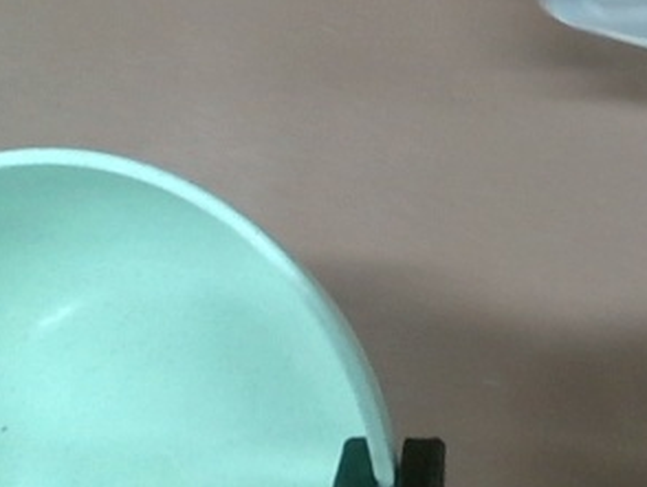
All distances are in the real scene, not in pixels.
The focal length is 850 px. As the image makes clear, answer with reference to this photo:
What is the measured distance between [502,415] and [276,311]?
0.114 meters

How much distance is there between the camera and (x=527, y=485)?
0.268 metres

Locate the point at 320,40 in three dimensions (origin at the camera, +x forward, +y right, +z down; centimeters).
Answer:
(31.9, -0.1, -7.6)

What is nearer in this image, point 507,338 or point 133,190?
point 133,190

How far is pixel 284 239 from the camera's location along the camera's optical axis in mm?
324

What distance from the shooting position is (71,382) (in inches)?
8.32

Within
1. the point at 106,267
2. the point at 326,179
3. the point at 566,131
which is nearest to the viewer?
the point at 106,267

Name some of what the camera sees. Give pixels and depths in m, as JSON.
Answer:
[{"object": "green bowl", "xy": [27, 395], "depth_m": 0.213}]

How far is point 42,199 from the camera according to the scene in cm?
18.5

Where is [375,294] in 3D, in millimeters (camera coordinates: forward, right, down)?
(302, 19, 17)

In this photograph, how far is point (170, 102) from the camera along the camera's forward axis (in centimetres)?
35.8

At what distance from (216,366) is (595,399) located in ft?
0.404

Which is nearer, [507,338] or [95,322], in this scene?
[95,322]

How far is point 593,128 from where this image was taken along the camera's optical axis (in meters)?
0.261

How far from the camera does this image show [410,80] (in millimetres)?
298

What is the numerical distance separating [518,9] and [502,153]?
4.9cm

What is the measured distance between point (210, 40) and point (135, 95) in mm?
44

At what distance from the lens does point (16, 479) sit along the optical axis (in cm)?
21.5
